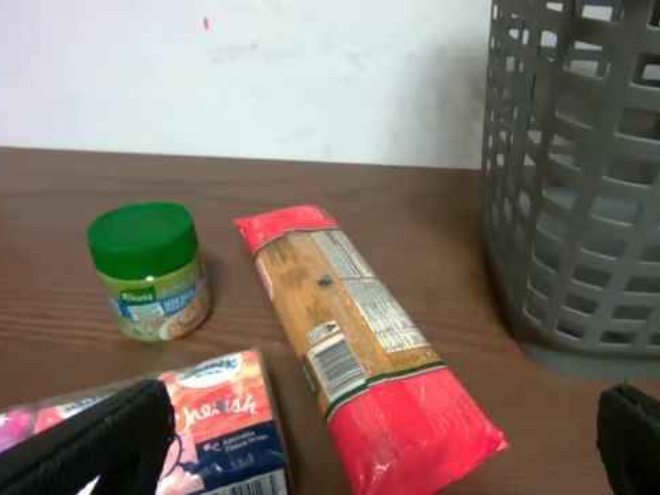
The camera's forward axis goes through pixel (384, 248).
[request] Report x, y, z in metres for the jar, relative to the camera, with axes x right, y down, z forward.
[reply] (-0.159, -0.009, 0.290)
[request] What are the camera-frame x, y, z coordinates of the red pasta packet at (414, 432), in metres? The axes are x right, y down, z forward.
[reply] (0.016, 0.099, 0.239)
[request] how far away is the long multicoloured tissue pack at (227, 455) from the gripper's fingertips in x, y and z? use metres and camera axes x right, y down, z forward, measuring from the fingertips.
[reply] (-0.071, 0.060, 0.106)
